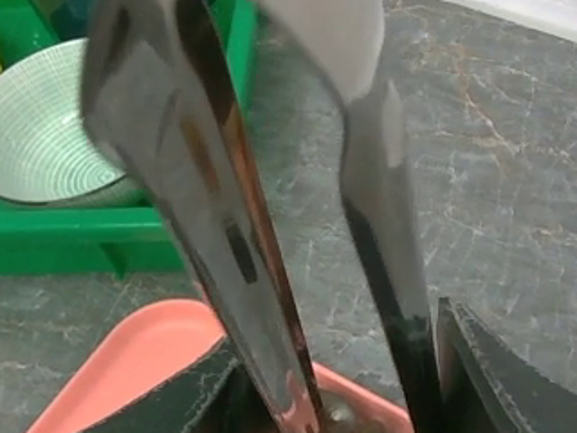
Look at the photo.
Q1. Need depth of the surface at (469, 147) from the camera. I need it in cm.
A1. About 38.9cm.

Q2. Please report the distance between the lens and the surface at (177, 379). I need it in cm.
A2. About 10.4cm.

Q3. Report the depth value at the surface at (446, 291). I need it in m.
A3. About 0.340m.

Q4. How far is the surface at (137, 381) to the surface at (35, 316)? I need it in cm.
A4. About 7.3cm.

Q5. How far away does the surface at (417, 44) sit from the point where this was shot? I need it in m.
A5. About 0.445m.

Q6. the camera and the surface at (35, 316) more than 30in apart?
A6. No.

